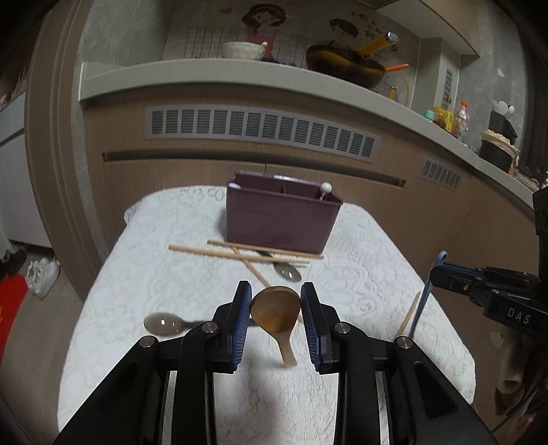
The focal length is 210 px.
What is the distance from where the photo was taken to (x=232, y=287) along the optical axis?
288 millimetres

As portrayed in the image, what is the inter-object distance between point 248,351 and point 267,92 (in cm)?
47.5

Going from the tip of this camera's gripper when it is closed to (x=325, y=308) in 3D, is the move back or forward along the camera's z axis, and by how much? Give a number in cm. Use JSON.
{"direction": "back", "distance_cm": 3.5}

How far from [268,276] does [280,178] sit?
0.177 meters

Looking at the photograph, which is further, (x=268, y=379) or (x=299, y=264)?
(x=299, y=264)

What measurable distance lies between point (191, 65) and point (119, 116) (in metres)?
0.218

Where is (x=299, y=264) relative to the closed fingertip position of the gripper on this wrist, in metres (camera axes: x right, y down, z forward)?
(0.043, 0.022, 0.222)

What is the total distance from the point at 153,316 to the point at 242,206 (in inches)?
8.05

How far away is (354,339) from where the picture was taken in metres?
0.069

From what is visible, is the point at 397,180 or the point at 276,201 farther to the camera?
the point at 397,180

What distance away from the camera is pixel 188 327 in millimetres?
222

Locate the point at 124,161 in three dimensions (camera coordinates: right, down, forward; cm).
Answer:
(-38.5, -18.0, 41.8)

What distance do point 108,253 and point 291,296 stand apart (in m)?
0.716

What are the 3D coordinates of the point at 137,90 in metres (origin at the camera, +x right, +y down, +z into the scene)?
(-0.314, -0.323, 0.325)

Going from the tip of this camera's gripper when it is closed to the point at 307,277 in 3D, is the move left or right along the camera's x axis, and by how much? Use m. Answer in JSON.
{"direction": "right", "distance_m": 0.053}

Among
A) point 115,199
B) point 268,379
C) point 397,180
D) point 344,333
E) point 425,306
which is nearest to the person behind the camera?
point 344,333

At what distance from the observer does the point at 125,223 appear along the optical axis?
509mm

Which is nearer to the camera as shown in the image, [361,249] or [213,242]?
[213,242]

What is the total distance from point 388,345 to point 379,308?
0.268 m

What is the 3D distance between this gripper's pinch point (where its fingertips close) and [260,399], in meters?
0.143

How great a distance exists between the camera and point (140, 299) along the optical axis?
235mm

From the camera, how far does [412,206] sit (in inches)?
24.63

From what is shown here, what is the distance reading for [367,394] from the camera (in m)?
0.044

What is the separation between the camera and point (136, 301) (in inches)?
9.08

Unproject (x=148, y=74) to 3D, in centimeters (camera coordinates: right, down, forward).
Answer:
(-26.8, -33.3, 29.3)

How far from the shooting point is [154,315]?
0.215m

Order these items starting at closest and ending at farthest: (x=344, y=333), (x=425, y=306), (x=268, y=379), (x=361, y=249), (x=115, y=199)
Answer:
(x=344, y=333) → (x=268, y=379) → (x=425, y=306) → (x=361, y=249) → (x=115, y=199)
